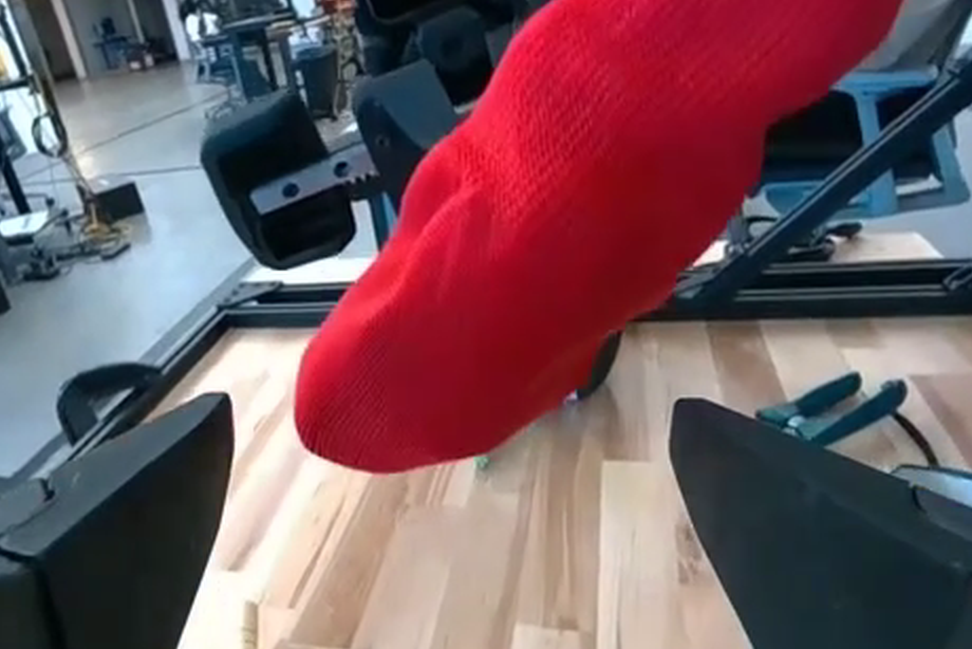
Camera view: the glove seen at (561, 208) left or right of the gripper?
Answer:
Right
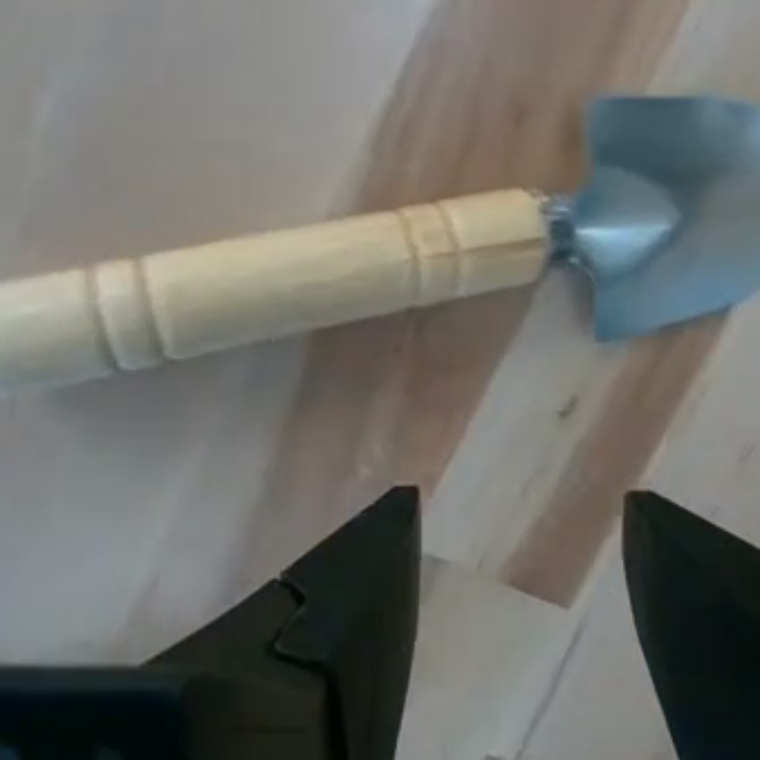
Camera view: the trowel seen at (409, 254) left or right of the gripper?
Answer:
Left
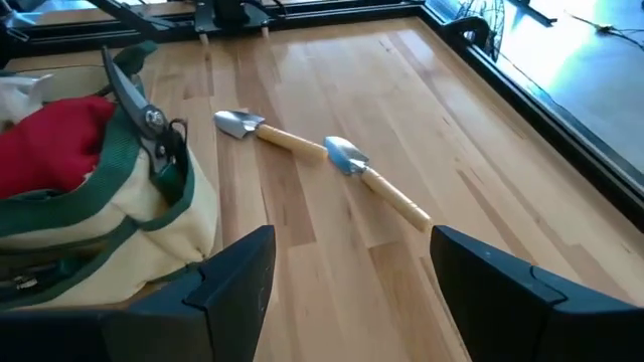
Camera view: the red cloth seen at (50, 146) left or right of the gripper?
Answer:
Left
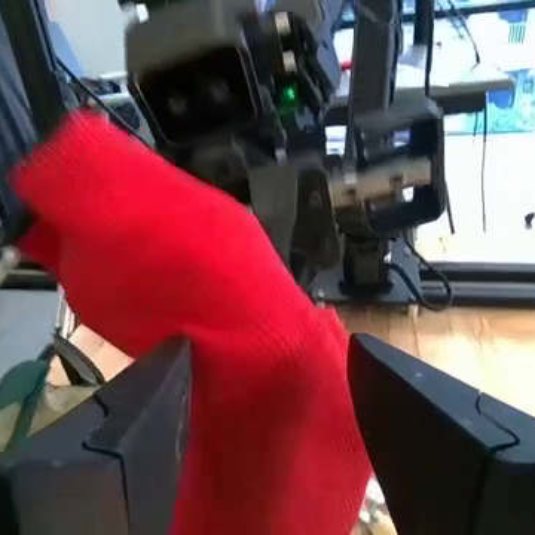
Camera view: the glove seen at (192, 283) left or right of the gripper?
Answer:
Left
